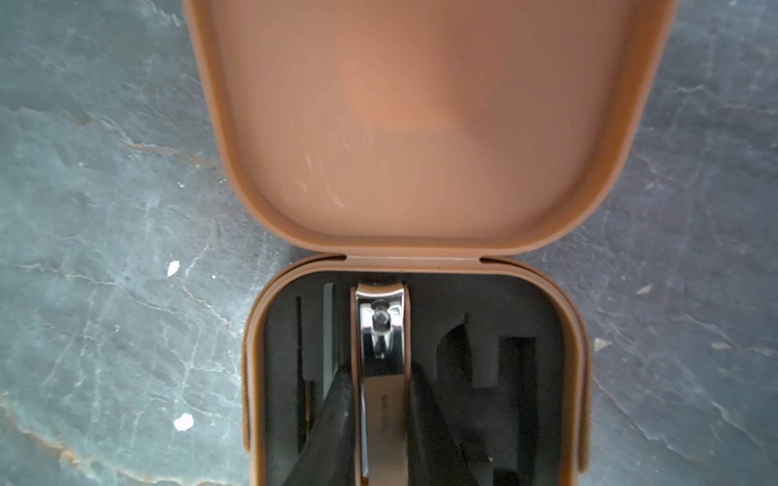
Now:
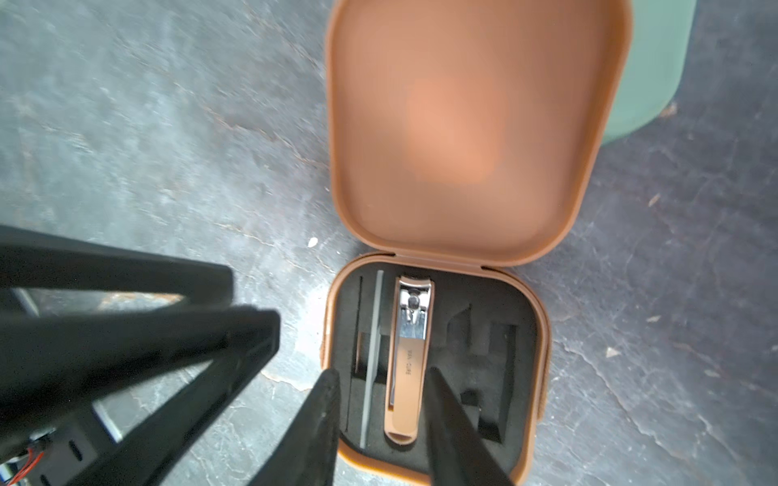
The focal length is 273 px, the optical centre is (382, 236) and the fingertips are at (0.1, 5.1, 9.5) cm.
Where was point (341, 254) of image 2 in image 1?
[218, 278]
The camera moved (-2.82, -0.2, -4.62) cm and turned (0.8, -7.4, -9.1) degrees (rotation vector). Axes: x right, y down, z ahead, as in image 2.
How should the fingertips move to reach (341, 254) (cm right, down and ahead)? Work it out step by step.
Same point in image 1: (218, 278)
Lens distortion: small
Corrected for the turn = (218, 278) rotated by (-0.8, 7.4, 9.1) degrees = (258, 257)
Shift in x = 258 - 341 = -83 px
Pixels from centre = 258 - 382 = -124 px
Depth = (focal length * move right - pixels from centre * move ahead) / shift = (273 * (-2.82) - (-124) * (-4.62)) / (-83) = (-769.86 - 572.88) / (-83) = -1342.74 / (-83) = 16.2 cm
Right of the camera = (x - centre x) * depth / focal length = (341 - 382) * 16.2 / 273 = -2.4 cm
Down from the camera = (y - centre y) * depth / focal length = (254 - 236) * 16.2 / 273 = 1.1 cm
From the fingertips = (right, down, depth) - fingertips = (-2.4, 1.1, 16.2) - (0.1, 5.1, 9.5) = (-2.5, -4.0, 6.7) cm
Is that point where the fingertips would close? no
